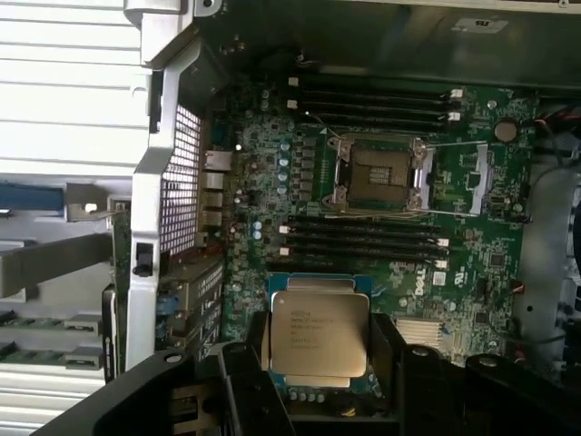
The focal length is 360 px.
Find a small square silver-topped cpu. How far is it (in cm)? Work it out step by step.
Location: (320, 329)
Edge pixels: (317, 375), (321, 292)
Apparent size = √((321 - 317)² + (375 - 292)²) = 83 px
Physical size ≈ 3.2 cm
Depth = focal length · physical size / apparent size = 360 · 3.2 / 83 = 13.9 cm
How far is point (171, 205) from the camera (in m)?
0.246
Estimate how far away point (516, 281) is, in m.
0.350
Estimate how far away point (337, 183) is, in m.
0.346
